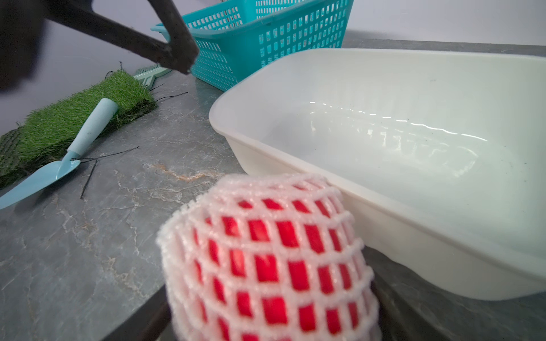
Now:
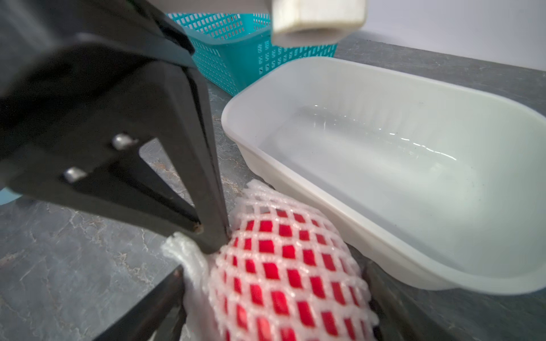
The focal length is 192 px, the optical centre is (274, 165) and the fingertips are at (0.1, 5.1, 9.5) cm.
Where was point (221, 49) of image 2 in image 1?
[221, 42]
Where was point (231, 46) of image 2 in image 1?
[231, 34]
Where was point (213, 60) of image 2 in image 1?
[214, 58]
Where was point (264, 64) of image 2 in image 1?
[266, 58]
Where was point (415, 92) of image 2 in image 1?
[424, 68]
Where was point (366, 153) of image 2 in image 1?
[377, 144]
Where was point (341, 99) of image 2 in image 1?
[342, 91]
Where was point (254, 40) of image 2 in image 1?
[255, 28]
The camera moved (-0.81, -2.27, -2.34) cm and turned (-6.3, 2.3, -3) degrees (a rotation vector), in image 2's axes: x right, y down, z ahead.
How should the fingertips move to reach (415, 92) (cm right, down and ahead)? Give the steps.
Same point in image 1: (424, 68)
Lens distortion: small
Corrected for the turn = (424, 68) rotated by (6.3, -2.3, 3) degrees = (426, 52)
Disparity in y = 52 - 92 = -40 px
Pixels from centre = 52 - 165 = -113 px
Depth = (focal length * move down - pixels from centre * move ahead) / disparity = (192 * (-2.27) - (-113) * (-2.34)) / (-40) = (-435.84 - 264.42) / (-40) = -700.26 / (-40) = 17.5 cm
Right of the camera: about 12.9 cm
Down from the camera: about -6.2 cm
From the fingertips = (right, down, depth) - fingertips = (12.9, -6.2, 17.5) - (0.1, 5.1, 9.5) = (12.8, -11.3, 8.0) cm
Would the fingertips close on that exact spot? no
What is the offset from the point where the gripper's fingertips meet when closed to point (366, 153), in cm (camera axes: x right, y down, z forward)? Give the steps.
Same point in image 1: (377, 144)
Lens distortion: small
Corrected for the turn = (377, 144) rotated by (6.3, -2.3, 3) degrees = (370, 128)
Disparity in y = 128 - 153 = -25 px
Pixels from centre = 128 - 165 = -37 px
Depth = (focal length * move down - pixels from centre * move ahead) / disparity = (192 * (-2.27) - (-37) * (-2.34)) / (-25) = (-435.84 - 86.58) / (-25) = -522.42 / (-25) = 20.9 cm
Right of the camera = (x - centre x) * depth / focal length = (366 - 274) * 20.9 / 192 = 10.0 cm
Down from the camera = (y - centre y) * depth / focal length = (153 - 165) * 20.9 / 192 = -1.3 cm
From the fingertips = (right, down, depth) - fingertips = (10.0, -1.3, 20.9) - (0.1, 5.1, 9.5) = (9.9, -6.4, 11.4) cm
Would the fingertips close on that exact spot? no
